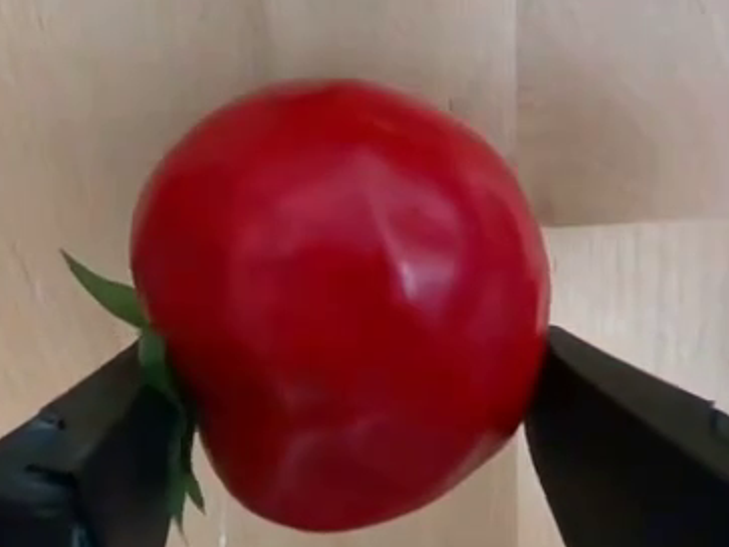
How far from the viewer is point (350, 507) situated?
3.55 inches

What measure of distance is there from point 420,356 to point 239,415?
0.083 feet

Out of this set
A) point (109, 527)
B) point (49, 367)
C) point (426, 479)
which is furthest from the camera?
point (49, 367)

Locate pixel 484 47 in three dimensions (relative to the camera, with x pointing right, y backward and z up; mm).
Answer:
(21, -119, 41)

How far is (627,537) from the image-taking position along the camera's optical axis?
8.2 cm

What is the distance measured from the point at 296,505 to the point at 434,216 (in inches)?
1.72

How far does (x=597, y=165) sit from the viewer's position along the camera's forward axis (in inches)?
4.97

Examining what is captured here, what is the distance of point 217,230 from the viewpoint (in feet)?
0.27

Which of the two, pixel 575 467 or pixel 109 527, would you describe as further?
pixel 575 467

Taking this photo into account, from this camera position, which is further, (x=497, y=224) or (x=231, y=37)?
(x=231, y=37)

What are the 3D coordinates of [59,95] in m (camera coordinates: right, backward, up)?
(-0.063, -0.127, 0.036)

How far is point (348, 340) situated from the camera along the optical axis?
3.20 inches

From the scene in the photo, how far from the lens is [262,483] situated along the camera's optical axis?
8.9 cm

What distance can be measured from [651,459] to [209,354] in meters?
0.05

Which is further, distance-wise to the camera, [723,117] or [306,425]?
[723,117]

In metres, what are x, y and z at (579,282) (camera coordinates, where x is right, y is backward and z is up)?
(0.042, -0.135, -0.002)

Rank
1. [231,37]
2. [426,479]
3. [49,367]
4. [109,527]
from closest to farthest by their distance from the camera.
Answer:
[109,527] < [426,479] < [231,37] < [49,367]

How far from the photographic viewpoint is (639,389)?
0.277ft

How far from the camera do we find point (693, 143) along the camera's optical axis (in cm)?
12.4

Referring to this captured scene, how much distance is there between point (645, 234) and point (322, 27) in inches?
2.87

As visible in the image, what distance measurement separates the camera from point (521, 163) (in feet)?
0.42

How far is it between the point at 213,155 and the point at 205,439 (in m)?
0.04

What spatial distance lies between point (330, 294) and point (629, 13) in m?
0.08
